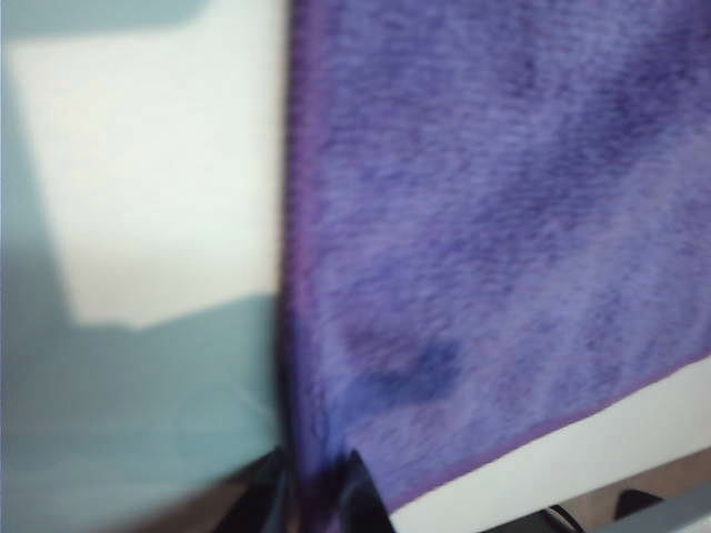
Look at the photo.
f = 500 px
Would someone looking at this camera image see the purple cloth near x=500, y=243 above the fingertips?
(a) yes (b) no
a
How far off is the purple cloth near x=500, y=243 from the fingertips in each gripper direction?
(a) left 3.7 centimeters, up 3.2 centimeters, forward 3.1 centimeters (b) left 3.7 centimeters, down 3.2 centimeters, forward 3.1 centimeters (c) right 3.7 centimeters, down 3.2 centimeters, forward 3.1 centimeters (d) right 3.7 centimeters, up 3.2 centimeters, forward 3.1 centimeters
d
